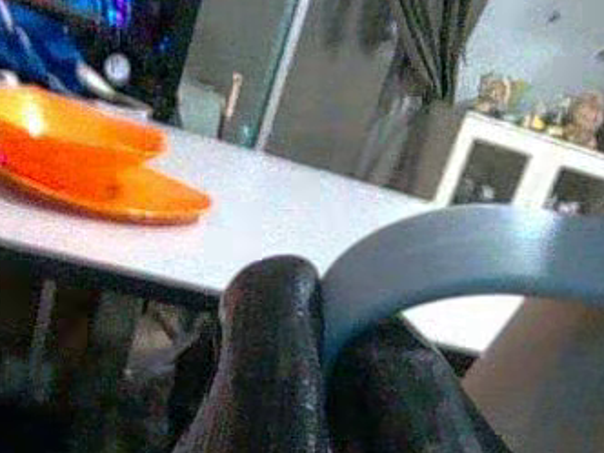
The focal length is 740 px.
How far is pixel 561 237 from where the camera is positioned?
89 mm

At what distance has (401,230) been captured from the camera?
0.091 m

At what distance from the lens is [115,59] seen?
1410 mm

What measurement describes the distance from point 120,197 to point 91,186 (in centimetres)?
3.7

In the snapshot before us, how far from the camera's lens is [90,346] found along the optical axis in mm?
1252

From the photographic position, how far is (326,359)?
0.278 feet

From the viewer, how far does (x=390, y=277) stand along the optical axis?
8.6 centimetres

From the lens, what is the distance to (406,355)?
3.05 inches

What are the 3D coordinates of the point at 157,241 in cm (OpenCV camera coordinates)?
(-11.6, 1.2, 58.6)

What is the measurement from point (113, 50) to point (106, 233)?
0.951 m

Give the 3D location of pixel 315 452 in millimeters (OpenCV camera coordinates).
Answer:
(1, 19, 61)

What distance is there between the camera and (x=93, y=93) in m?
1.288

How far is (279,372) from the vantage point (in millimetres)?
69

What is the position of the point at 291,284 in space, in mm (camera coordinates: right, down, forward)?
(-1, 7, 83)

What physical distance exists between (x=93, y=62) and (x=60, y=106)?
72.5cm
